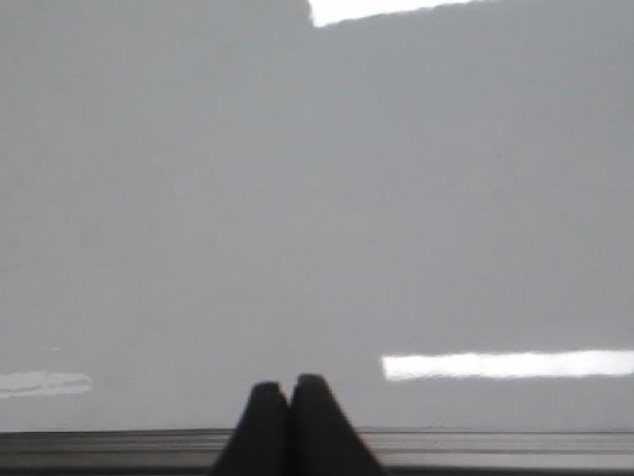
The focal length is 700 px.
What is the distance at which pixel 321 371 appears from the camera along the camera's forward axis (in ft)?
1.08

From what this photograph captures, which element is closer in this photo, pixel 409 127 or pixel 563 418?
pixel 563 418

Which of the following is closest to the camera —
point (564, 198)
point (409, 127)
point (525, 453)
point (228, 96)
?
point (525, 453)

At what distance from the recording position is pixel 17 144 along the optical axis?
39.0cm

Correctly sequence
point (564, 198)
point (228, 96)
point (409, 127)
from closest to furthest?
1. point (564, 198)
2. point (409, 127)
3. point (228, 96)

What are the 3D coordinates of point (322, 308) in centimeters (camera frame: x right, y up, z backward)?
(0.3, -3.4, -33.5)

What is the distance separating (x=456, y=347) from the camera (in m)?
0.32

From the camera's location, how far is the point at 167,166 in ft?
1.21

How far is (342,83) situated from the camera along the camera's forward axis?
14.10 inches

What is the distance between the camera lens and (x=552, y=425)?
30.7 centimetres

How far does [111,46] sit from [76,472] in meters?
0.23

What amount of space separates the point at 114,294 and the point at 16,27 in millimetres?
175

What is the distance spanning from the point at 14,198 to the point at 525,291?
0.27 metres

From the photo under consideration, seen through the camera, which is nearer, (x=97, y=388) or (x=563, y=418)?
(x=563, y=418)

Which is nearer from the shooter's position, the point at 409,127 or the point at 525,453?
the point at 525,453

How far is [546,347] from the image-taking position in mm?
313

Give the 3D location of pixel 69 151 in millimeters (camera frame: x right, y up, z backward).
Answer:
(-137, 48, -383)

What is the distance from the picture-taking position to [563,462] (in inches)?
11.82

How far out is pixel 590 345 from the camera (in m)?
0.31

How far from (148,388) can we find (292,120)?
0.15 meters

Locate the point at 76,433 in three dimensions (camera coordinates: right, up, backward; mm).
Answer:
(-121, -98, -347)

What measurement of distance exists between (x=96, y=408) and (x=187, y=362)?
2.07 inches

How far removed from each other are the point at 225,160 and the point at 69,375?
137mm
